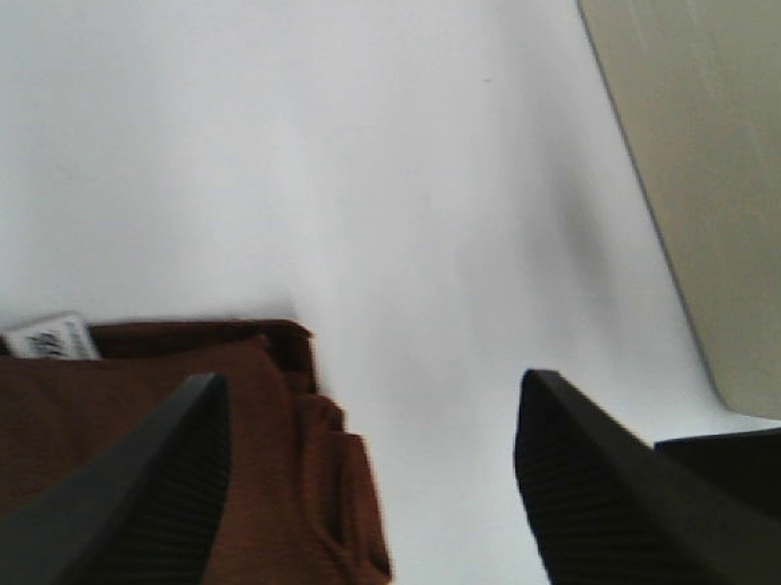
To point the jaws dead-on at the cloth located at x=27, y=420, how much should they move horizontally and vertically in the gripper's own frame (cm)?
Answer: 10.5 cm to the left, 5.2 cm down
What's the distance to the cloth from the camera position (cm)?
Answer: roughly 20.7 cm
